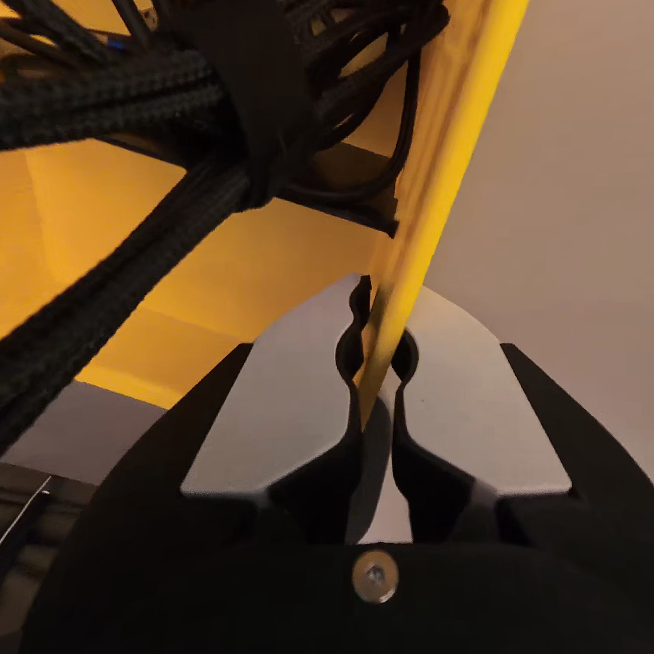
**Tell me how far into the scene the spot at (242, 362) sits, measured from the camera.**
95 millimeters.

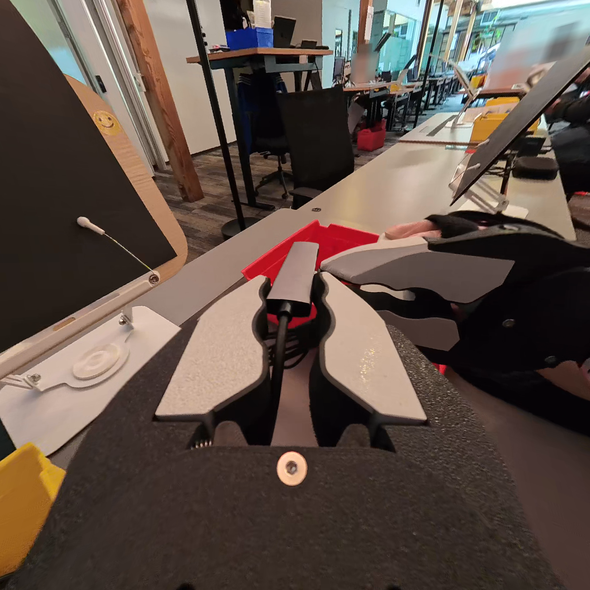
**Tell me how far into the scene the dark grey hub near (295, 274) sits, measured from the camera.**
139 millimeters.

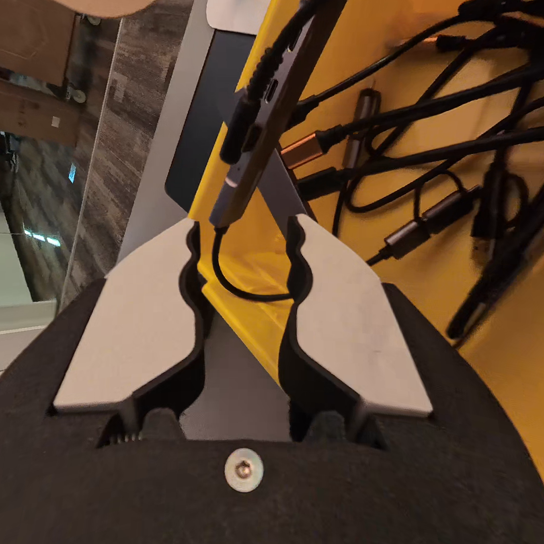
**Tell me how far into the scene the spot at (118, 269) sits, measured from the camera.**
93 millimeters.

